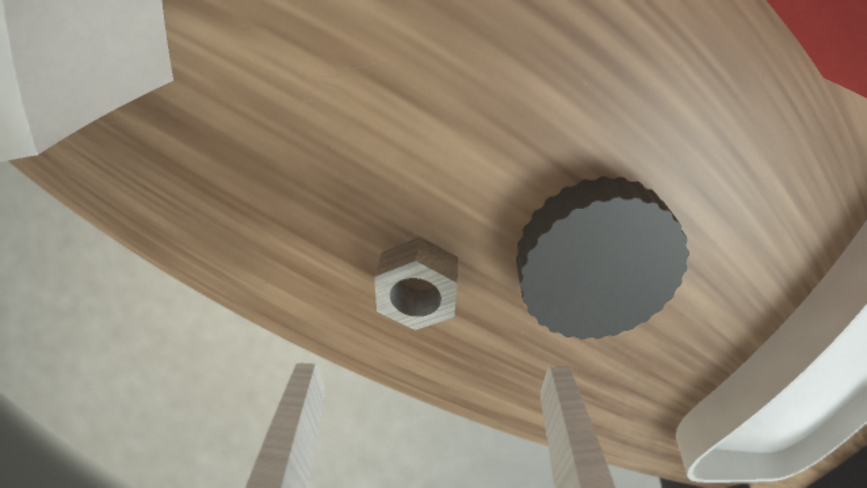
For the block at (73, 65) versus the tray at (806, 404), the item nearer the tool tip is the block.
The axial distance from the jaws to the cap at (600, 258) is 2.1 cm.
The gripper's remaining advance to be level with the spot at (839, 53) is 1.0 cm.
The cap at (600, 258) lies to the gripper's right.
